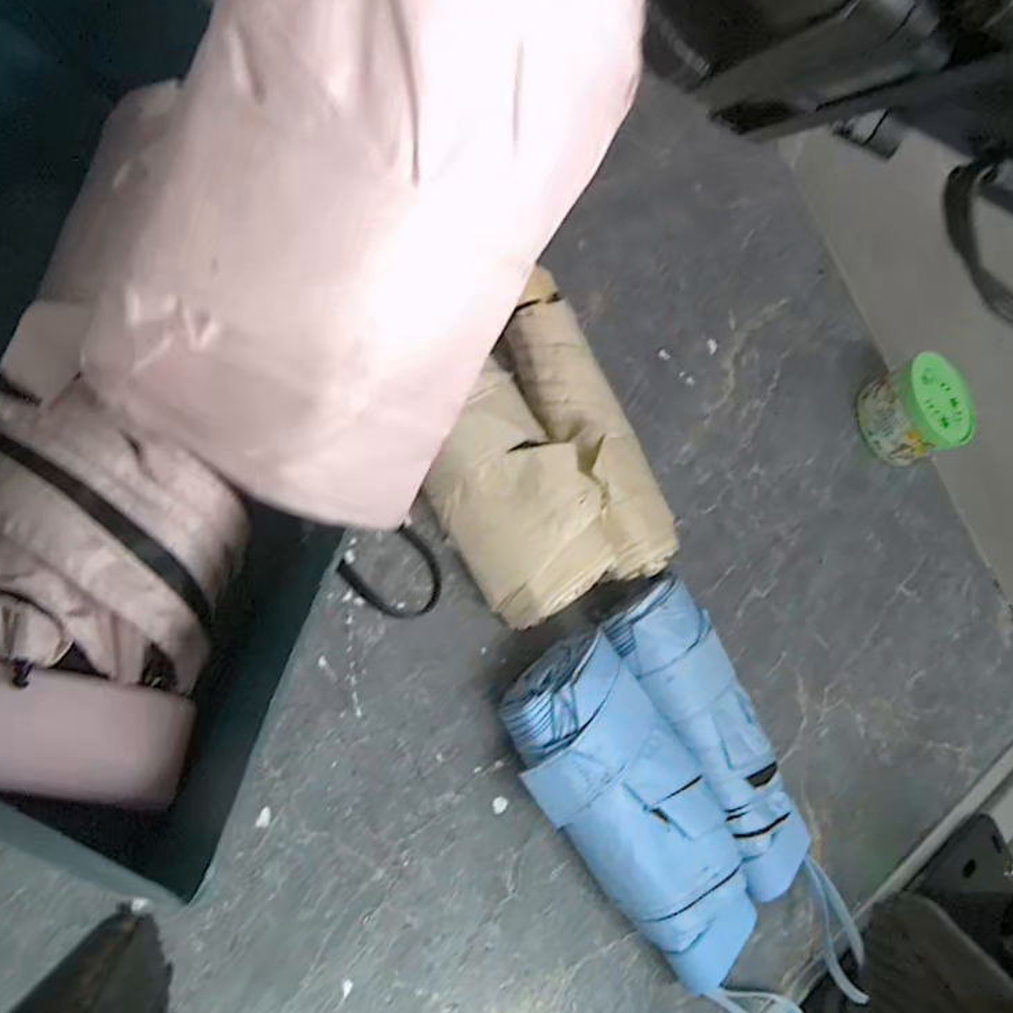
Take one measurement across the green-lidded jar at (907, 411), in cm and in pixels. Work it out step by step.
Physical size ≈ 8.3 cm
Opposite edges: (860, 429), (968, 389)
Size in pixels = √((968 - 860)² + (429 - 389)²) = 115 px
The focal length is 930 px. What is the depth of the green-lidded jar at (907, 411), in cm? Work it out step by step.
Depth = focal length · physical size / size in pixels = 930 · 8.3 / 115 = 67.1 cm
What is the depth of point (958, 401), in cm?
68.1
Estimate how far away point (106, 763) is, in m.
0.204
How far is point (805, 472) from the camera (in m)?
0.642
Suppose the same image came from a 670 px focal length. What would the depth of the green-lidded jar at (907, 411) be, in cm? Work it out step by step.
Depth = focal length · physical size / size in pixels = 670 · 8.3 / 115 = 48.4 cm
